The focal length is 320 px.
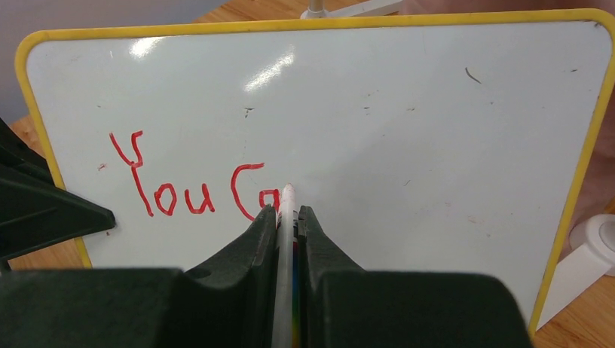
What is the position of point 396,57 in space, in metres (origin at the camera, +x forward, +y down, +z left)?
(0.186, -0.067, -0.051)

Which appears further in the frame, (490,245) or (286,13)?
(286,13)

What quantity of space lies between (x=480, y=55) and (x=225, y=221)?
0.623ft

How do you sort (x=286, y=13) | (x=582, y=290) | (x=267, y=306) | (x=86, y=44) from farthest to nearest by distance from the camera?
(x=286, y=13) > (x=582, y=290) > (x=86, y=44) > (x=267, y=306)

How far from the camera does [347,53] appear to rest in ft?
0.61

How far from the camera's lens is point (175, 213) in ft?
0.74

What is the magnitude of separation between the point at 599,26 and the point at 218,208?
0.816ft

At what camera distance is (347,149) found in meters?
0.20

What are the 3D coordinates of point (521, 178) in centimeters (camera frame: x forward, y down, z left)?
(21.1, 0.3, -13.9)

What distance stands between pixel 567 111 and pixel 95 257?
1.101ft

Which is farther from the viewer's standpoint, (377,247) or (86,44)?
(377,247)

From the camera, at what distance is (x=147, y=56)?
188mm

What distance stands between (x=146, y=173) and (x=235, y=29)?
11.1cm

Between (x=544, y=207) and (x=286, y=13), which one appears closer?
(x=544, y=207)

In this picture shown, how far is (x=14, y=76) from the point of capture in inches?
19.81

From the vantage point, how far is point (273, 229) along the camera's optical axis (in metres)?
0.12

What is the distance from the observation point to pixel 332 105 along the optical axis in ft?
0.64

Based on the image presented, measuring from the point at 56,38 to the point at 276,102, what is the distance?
13.3 centimetres

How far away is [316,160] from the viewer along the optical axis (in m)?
0.21

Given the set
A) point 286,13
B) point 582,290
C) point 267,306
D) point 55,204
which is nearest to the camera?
point 267,306

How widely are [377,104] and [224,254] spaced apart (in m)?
0.14

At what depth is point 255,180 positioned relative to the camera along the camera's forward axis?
0.21m

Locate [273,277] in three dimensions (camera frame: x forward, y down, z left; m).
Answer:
(0.114, 0.036, 0.012)
